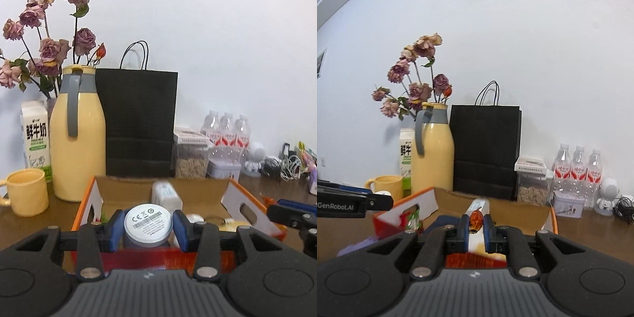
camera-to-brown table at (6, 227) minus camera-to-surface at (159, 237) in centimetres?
Roughly 17.2 cm.

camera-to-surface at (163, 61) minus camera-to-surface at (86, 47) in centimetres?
Roughly 20.9 cm.

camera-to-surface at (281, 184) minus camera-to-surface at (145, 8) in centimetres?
Roughly 10.1 cm.

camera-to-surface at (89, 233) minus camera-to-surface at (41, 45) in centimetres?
Roughly -26.8 cm.

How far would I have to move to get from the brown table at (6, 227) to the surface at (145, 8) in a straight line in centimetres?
Roughly 75.2 cm.

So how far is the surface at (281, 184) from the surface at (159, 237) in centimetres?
Roughly 70.8 cm.

